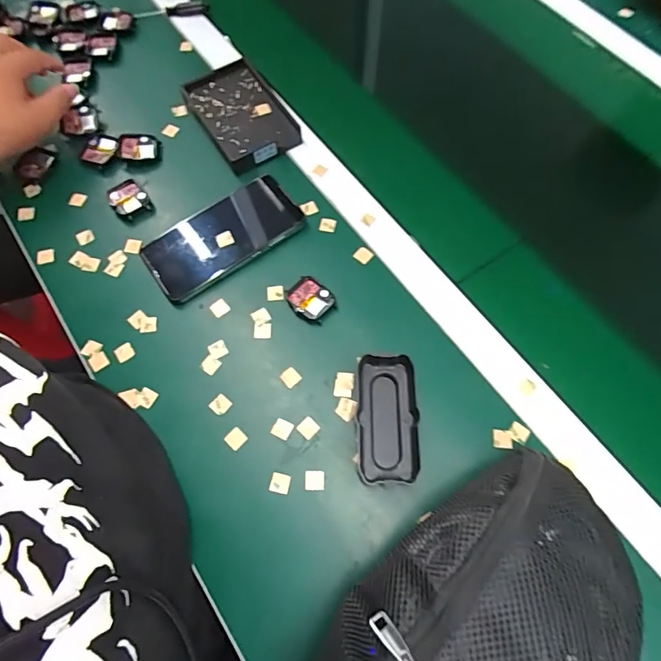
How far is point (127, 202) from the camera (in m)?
0.485
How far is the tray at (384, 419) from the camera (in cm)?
39.3
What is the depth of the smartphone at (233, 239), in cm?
47.1
